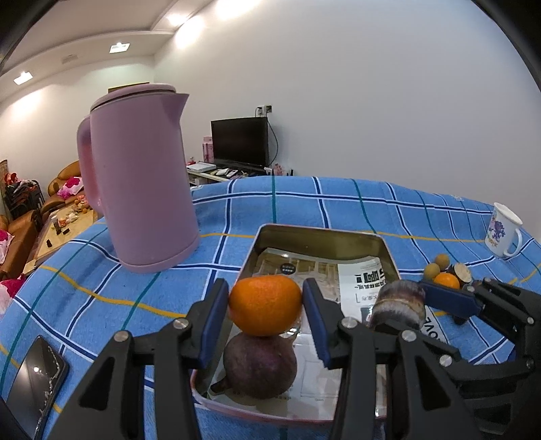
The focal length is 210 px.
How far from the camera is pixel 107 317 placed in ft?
0.529

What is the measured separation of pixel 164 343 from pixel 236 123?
1.978 metres

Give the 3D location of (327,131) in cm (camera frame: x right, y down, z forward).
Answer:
(46.1, -73.5, 135.2)

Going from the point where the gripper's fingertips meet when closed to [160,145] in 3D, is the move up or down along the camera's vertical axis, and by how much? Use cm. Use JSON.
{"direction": "up", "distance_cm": 13.0}

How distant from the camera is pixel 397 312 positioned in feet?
0.316

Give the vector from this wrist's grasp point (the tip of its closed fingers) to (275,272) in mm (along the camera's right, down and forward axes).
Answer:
(13, 13, 108)

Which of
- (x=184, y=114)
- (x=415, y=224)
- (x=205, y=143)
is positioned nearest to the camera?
(x=415, y=224)

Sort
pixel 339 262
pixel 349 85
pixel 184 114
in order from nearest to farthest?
1. pixel 339 262
2. pixel 349 85
3. pixel 184 114

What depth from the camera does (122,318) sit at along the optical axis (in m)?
0.164

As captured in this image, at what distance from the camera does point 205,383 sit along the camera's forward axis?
0.107 metres

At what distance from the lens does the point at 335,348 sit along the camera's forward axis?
6.6 cm

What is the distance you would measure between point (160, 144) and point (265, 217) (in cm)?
19.1

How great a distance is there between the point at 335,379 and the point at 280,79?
1887 millimetres

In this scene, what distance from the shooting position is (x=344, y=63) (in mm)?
1011

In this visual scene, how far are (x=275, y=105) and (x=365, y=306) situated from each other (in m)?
1.785

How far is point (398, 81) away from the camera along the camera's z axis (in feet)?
2.766

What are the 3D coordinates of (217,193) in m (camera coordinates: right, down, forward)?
(-0.085, -0.069, 0.359)

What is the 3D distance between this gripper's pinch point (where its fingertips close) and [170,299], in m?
0.128

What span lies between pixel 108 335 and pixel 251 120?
1804 millimetres

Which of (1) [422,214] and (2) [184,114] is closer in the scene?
(1) [422,214]

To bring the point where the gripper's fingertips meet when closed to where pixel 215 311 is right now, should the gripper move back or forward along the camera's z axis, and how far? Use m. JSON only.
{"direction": "back", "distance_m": 0.042}

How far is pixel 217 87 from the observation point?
6.173 ft

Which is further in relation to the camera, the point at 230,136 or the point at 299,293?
the point at 230,136

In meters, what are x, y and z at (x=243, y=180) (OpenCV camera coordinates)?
(-0.039, -0.094, 0.373)

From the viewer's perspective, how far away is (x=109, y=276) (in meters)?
0.220

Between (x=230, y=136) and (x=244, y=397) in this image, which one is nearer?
(x=244, y=397)

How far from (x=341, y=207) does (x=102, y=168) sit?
0.352 m
